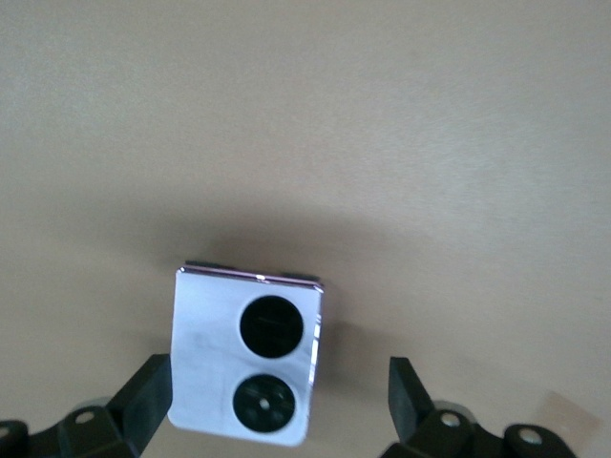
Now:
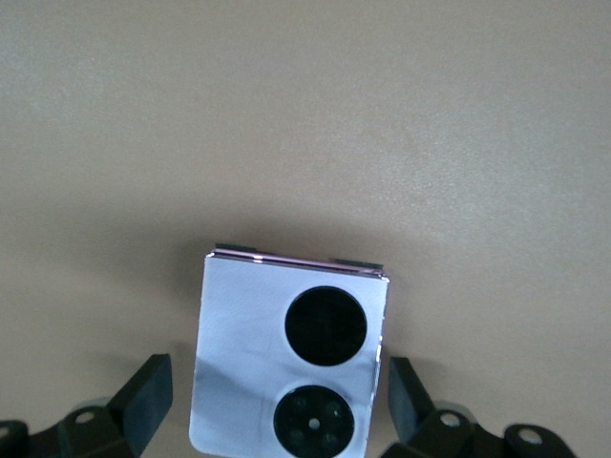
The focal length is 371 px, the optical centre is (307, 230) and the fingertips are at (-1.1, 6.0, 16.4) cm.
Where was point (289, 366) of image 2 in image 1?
[243, 358]
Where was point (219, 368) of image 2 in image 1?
[188, 360]
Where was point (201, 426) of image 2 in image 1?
[178, 406]
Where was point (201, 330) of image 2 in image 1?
[174, 330]
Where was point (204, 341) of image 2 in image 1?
[177, 338]
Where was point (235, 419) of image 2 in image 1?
[203, 401]
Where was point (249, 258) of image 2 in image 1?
[211, 272]
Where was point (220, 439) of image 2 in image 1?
[192, 416]
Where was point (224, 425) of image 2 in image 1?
[195, 405]
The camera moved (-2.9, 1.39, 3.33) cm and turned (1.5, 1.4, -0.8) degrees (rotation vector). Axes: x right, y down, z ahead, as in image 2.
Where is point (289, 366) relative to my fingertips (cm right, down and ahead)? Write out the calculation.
Same point in image 1: (243, 358)
Lens distortion: small
Without the rotation = (243, 358) rotated by (-1.5, -1.4, 0.8) degrees = (231, 369)
Disparity in x = 231 − 289 = -58 px
Pixels from centre = 231 − 307 = -76 px
Depth = (focal length × move right − pixels from centre × move ahead) / disparity = (371 × (-2.9) − (-76) × 3.33) / (-58) = (-1075.9 − (-253.08)) / (-58) = -822.82 / (-58) = 14.2 cm
Right of the camera = (x − centre x) × depth / focal length = (289 − 307) × 14.2 / 371 = -0.7 cm
Down from the camera = (y − centre y) × depth / focal length = (366 − 230) × 14.2 / 371 = 5.2 cm
From the fingertips = (right, down, depth) − fingertips = (-0.7, 5.2, 14.2) − (-1.1, 6.0, 16.4) = (0.4, -0.8, -2.2) cm
Would closing now pinch that exact spot? yes
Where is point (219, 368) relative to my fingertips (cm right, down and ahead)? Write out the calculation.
Same point in image 1: (188, 360)
Lens distortion: small
Without the rotation = (188, 360) rotated by (-1.5, -1.4, 0.8) degrees = (175, 370)
Disparity in x = 175 − 219 = -44 px
Pixels from centre = 175 − 307 = -132 px
Depth = (focal length × move right − pixels from centre × move ahead) / disparity = (371 × (-2.9) − (-132) × 3.33) / (-44) = (-1075.9 − (-439.56)) / (-44) = -636.34 / (-44) = 14.5 cm
Right of the camera = (x − centre x) × depth / focal length = (219 − 307) × 14.5 / 371 = -3.4 cm
Down from the camera = (y − centre y) × depth / focal length = (368 − 230) × 14.5 / 371 = 5.4 cm
From the fingertips = (right, down, depth) − fingertips = (-3.4, 5.4, 14.5) − (-1.1, 6.0, 16.4) = (-2.3, -0.6, -1.9) cm
Would closing now pinch that exact spot? maybe
